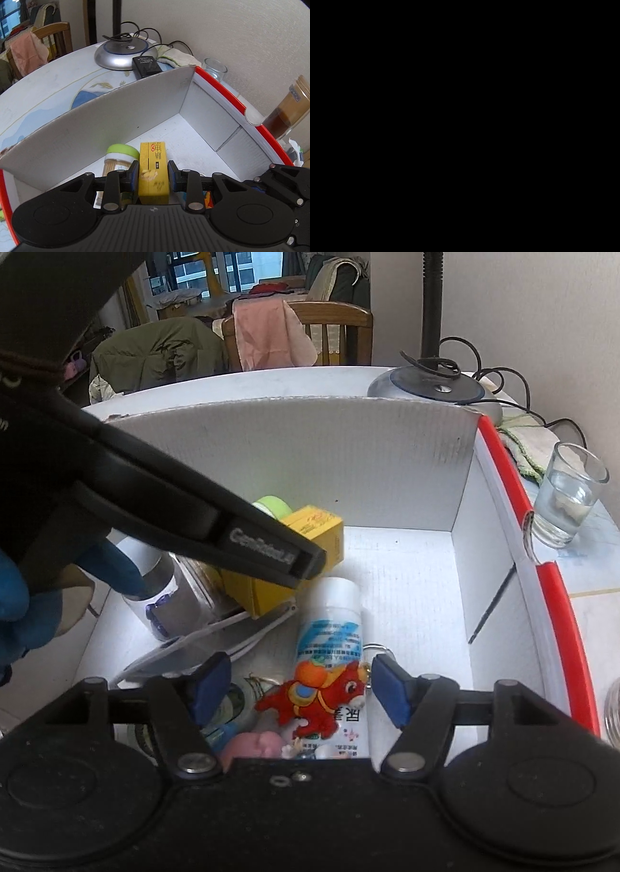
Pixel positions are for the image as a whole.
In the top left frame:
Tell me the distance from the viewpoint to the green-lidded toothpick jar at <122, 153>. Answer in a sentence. The image puts the green-lidded toothpick jar at <122, 153> at a depth of 168 mm.
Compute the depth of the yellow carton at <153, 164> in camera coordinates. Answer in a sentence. The distance between the lens and the yellow carton at <153, 164> is 137 mm.
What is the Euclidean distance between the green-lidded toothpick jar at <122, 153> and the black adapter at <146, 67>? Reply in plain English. Straight-line distance, the green-lidded toothpick jar at <122, 153> to the black adapter at <146, 67>: 198 mm.
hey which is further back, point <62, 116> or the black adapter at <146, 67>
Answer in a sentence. Given point <62, 116> and the black adapter at <146, 67>, the farther one from the lens is the black adapter at <146, 67>.
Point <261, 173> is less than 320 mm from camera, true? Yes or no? yes
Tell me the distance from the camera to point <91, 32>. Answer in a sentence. From the look of it, point <91, 32> is 1633 mm from the camera.
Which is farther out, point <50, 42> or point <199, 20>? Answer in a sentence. Measured from the camera, the farther of point <50, 42> and point <199, 20> is point <50, 42>.
